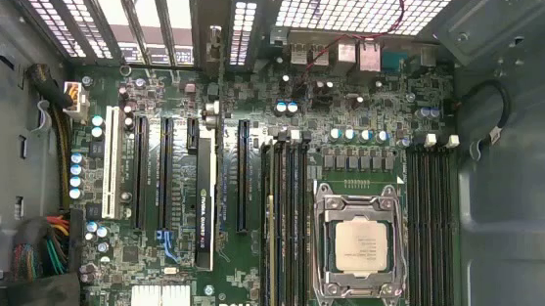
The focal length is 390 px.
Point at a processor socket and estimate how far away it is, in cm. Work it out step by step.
Location: (361, 246)
Edges: (359, 196), (359, 296)
Size in the image = 296 - 196 = 100 px
Real size ≈ 8.2 cm
Distance = focal length · real size / size in the image = 390 · 8.2 / 100 = 32.0 cm
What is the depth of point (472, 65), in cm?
28.8
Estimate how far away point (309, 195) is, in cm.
32.0
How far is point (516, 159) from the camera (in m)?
0.28
